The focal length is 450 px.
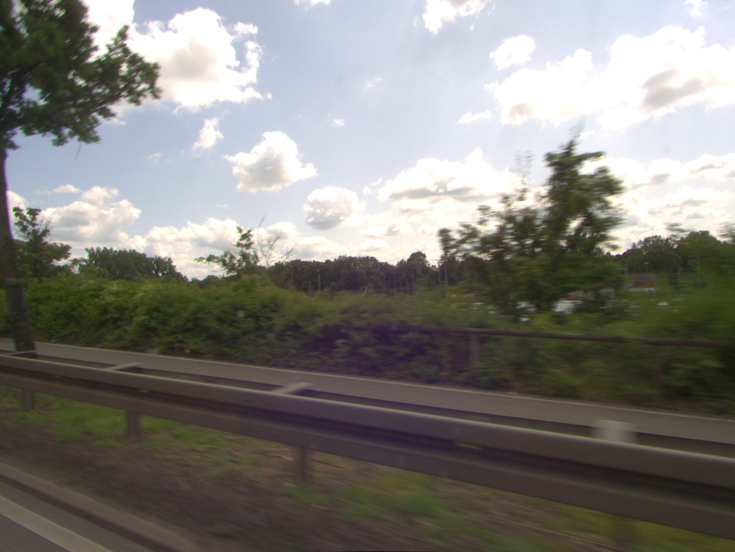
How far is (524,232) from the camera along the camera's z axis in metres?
8.62

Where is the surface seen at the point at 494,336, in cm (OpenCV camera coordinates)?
(179, 82, 630)

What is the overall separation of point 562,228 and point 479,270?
1.78 meters

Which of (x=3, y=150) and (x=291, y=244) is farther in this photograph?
(x=291, y=244)

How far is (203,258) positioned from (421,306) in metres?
12.3

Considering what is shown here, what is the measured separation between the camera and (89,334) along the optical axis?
38.0 ft

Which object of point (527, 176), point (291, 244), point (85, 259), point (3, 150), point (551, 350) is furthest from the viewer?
point (85, 259)

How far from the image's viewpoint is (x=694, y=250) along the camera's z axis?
8202mm

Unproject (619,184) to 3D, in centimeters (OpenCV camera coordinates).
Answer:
(417, -145, 736)

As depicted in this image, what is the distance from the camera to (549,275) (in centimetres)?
837

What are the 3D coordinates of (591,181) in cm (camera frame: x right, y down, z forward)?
(400, -162, 795)

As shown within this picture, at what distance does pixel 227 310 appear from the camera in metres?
8.93

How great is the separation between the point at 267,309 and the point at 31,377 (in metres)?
4.50

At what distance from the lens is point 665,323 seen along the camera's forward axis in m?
6.13

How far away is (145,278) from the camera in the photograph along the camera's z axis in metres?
13.2

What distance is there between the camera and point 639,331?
598 cm

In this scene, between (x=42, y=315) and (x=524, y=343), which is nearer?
(x=524, y=343)

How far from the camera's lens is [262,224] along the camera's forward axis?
1762 centimetres

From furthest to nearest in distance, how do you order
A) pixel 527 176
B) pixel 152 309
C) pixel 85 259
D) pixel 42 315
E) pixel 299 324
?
pixel 85 259
pixel 42 315
pixel 152 309
pixel 527 176
pixel 299 324

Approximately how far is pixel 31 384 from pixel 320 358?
424 centimetres

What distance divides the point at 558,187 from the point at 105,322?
1107 centimetres

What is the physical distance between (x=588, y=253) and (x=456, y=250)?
2.51 metres
